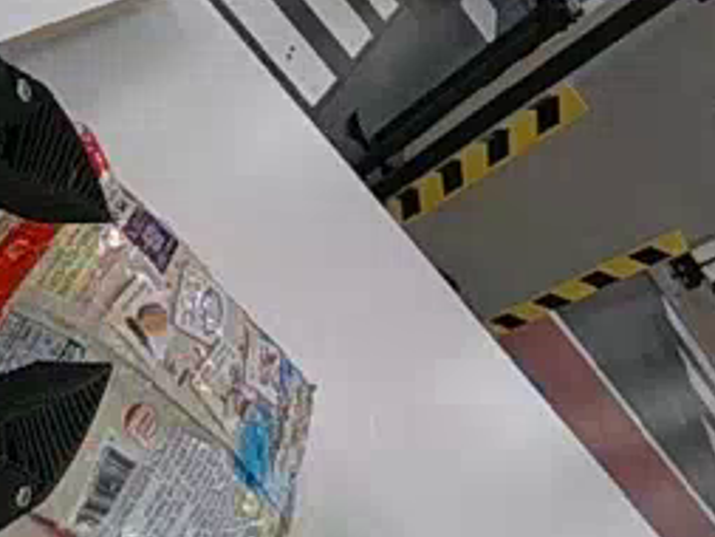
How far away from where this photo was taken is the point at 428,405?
1.852 ft

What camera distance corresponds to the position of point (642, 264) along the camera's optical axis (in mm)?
2277

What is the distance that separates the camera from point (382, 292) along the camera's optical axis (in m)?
0.595

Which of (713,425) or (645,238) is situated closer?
(645,238)

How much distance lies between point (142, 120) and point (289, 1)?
252.7cm

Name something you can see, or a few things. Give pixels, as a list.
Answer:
- snack bag (196,377)

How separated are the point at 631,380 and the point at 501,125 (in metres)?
2.584

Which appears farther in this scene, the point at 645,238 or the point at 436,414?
the point at 645,238

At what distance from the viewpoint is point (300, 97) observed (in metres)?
2.363

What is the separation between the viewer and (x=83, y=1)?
1.216 feet

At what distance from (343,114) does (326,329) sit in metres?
2.206

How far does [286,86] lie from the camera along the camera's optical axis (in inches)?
91.07

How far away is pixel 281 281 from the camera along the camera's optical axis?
485 millimetres

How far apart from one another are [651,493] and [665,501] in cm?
21.0

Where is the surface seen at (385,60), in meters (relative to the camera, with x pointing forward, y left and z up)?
(3.424, -0.145, 1.137)

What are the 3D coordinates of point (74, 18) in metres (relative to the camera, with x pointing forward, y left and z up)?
(0.360, 0.171, 0.152)

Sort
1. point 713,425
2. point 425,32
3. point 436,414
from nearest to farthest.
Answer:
point 436,414, point 425,32, point 713,425

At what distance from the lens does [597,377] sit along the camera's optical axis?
11.579ft
